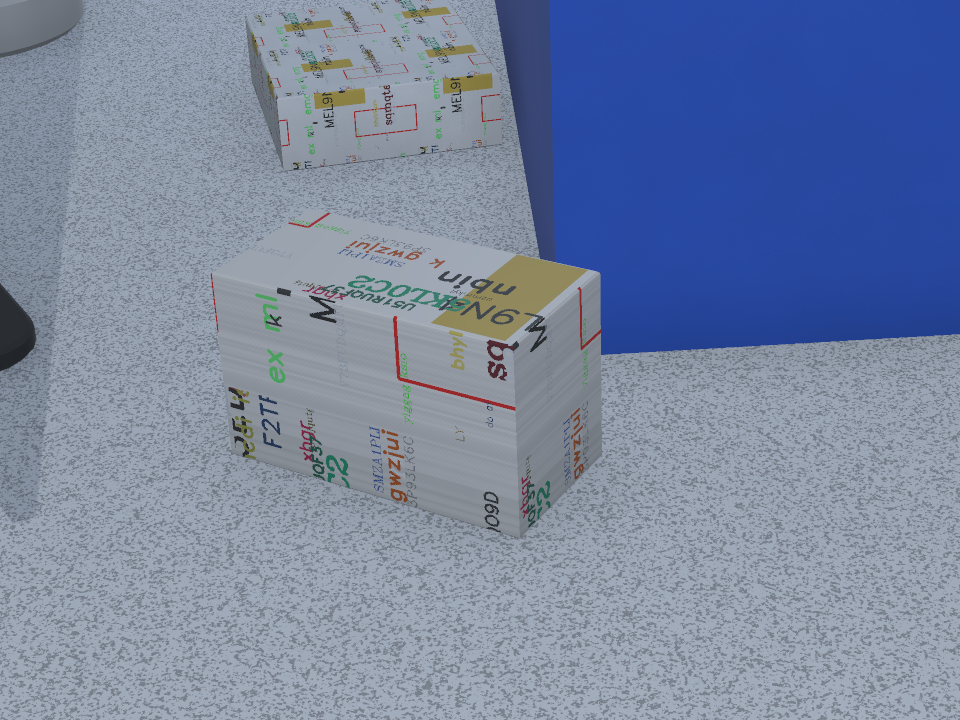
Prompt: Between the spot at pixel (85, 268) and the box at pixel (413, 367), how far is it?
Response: 10.6 in.

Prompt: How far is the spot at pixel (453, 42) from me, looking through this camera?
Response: 39.3 in.

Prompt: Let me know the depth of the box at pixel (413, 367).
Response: 25.7 in.

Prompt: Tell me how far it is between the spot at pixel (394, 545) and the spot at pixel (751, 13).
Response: 9.3 in.

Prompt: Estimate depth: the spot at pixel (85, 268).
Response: 34.1 in.

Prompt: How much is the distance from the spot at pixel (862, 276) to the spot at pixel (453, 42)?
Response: 12.4 in.

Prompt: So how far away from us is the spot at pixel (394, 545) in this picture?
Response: 26.0 in.

